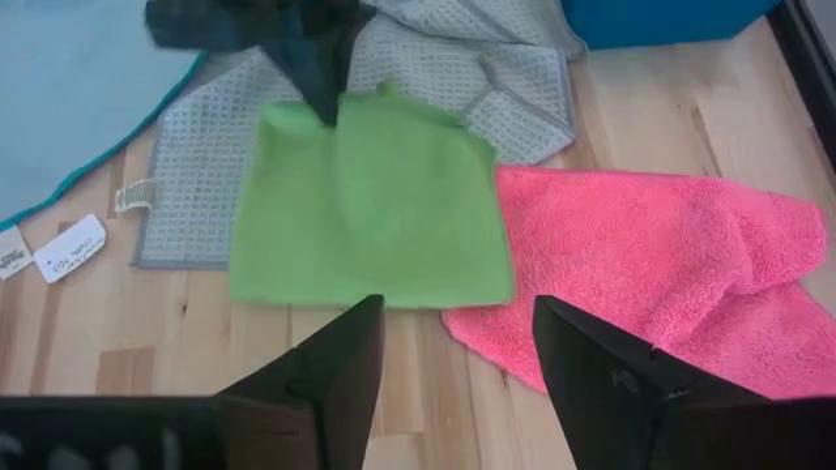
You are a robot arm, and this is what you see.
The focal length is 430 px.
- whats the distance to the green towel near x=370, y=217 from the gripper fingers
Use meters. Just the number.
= 0.20
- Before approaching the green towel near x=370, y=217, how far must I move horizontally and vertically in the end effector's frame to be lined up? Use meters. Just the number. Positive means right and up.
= [-0.05, -0.04]
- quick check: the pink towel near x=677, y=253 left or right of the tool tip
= right
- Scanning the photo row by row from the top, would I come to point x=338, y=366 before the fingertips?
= no
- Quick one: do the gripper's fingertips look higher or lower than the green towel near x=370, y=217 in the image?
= lower
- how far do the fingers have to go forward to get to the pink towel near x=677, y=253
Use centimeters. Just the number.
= 19
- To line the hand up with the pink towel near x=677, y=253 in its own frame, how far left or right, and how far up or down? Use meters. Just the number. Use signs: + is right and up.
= [0.18, -0.06]
